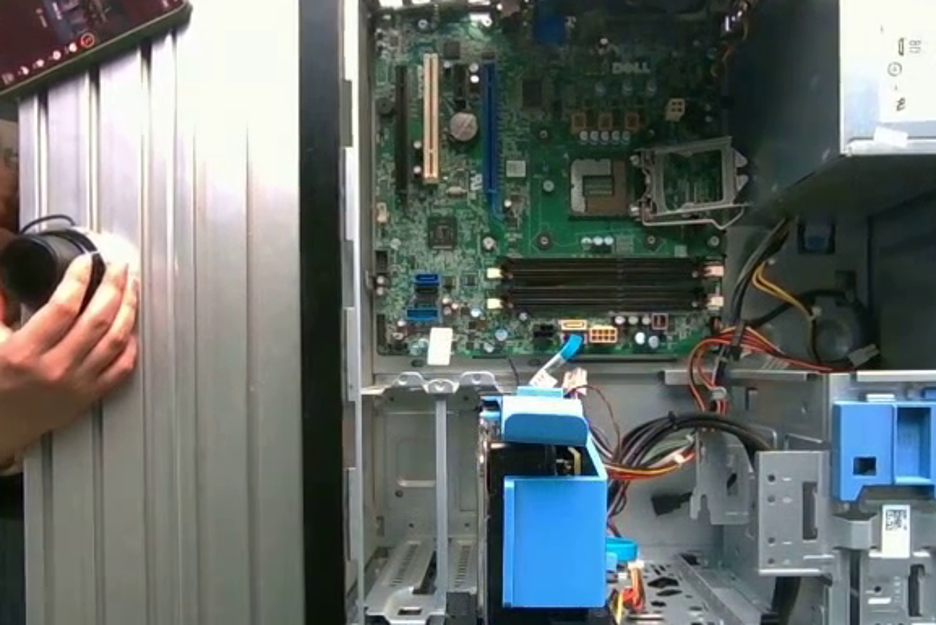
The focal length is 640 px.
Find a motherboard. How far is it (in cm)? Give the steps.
Location: (558, 182)
Endpoints: (376, 173), (739, 175)
Size in pixels = sqrt((739 - 376)^2 + (175 - 173)^2) = 363 px
True size ≈ 24.6 cm
Depth = focal length * true size / size in pixels = 640 * 24.6 / 363 = 43.4 cm
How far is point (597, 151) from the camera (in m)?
0.45
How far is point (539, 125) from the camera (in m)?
0.45
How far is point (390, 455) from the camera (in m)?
0.47
